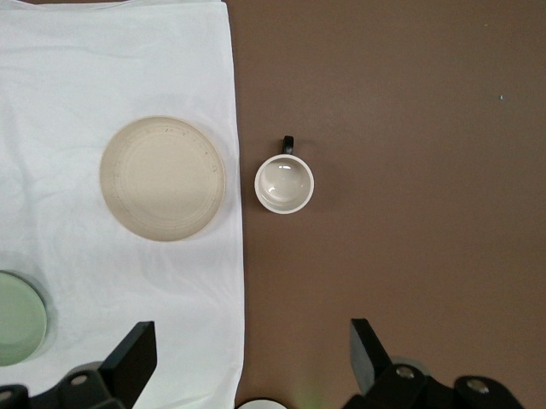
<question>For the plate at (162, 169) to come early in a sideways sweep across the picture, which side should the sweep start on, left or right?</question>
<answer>left</answer>
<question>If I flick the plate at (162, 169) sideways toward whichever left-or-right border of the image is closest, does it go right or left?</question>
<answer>left</answer>
